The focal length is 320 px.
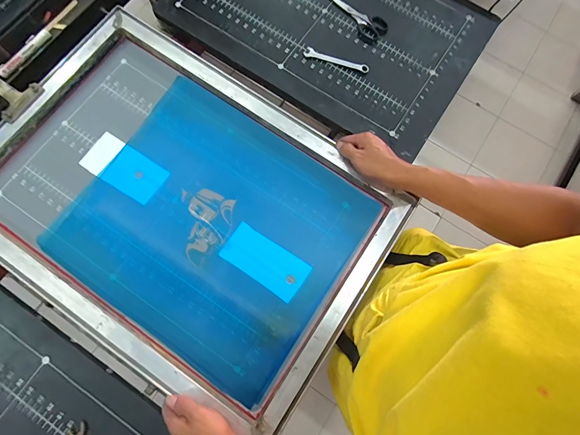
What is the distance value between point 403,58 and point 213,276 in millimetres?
554

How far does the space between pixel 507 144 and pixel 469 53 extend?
116.1 cm

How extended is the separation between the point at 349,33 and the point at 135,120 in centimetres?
45.4

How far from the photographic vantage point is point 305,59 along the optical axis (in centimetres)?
62.4

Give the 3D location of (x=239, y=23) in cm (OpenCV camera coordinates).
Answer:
(-10.2, -39.5, 64.1)

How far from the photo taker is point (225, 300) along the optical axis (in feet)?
1.671

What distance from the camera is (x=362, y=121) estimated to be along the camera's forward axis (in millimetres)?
587

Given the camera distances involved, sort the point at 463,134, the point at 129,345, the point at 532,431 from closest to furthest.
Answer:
1. the point at 532,431
2. the point at 129,345
3. the point at 463,134

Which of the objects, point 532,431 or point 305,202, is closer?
point 532,431

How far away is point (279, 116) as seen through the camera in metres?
0.557

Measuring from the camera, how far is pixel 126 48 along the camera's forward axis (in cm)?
61.2

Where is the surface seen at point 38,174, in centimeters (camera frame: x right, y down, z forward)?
(-44.1, -7.5, 55.3)

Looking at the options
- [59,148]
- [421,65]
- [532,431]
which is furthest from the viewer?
[421,65]

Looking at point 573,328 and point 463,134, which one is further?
point 463,134

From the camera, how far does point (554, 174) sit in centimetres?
151.4

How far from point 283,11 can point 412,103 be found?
33.4 cm

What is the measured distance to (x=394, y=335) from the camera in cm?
32.2

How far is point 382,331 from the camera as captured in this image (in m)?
0.333

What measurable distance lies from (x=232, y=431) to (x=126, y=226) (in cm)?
35.8

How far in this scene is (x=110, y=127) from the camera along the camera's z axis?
22.66 inches

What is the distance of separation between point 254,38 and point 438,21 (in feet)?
1.245

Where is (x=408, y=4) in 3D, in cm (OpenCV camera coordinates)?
(24.9, -44.6, 66.1)

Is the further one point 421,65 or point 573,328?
point 421,65
